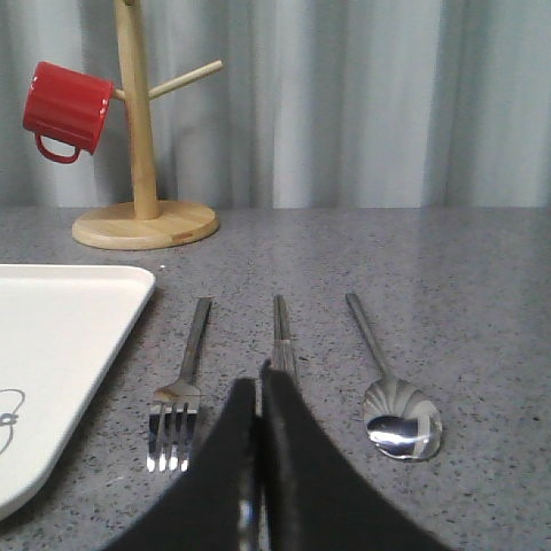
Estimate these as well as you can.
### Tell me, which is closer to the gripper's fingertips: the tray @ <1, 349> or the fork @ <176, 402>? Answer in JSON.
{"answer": "fork"}

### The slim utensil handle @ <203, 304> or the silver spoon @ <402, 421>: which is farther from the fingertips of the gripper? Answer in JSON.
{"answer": "slim utensil handle"}

